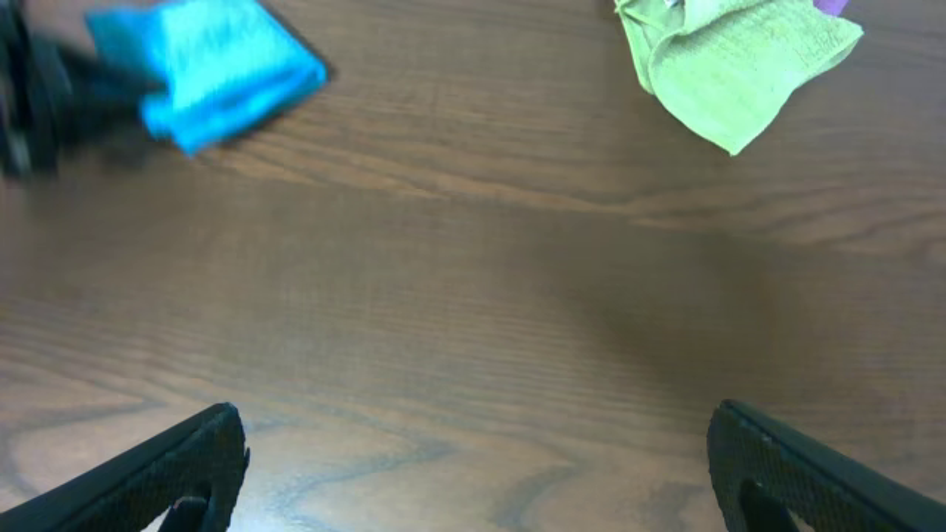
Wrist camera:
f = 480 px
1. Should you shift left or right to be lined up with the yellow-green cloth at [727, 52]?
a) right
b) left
a)
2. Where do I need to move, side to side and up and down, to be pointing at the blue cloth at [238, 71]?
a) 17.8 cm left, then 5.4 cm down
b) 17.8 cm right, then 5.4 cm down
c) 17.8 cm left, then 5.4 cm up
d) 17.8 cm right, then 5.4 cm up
c)
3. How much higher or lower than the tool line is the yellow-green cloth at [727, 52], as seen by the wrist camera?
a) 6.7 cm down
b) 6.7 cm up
b)
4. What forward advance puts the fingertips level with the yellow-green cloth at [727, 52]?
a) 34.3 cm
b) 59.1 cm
a)
